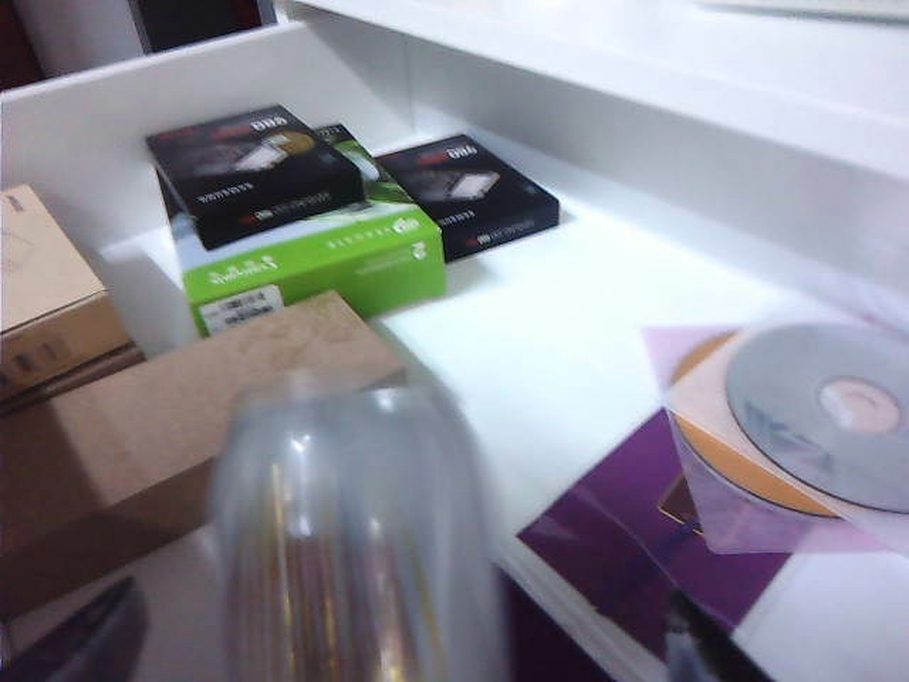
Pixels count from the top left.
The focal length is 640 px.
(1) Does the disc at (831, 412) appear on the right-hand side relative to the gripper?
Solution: Yes.
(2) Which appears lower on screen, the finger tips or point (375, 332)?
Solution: The finger tips are lower in the image.
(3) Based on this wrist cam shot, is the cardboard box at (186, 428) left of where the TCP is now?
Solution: Yes.
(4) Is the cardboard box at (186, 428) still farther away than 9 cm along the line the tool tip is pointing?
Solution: Yes.
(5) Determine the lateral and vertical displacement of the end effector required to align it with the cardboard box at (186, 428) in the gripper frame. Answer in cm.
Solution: Shift 11.4 cm left and 9.9 cm down.
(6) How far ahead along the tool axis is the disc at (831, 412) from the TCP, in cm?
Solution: 17.4 cm from the fingertips.
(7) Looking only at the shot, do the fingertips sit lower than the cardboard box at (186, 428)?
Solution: Yes.
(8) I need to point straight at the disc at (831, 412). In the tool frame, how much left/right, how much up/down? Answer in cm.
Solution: The gripper should go 17.2 cm right and 9.9 cm down.
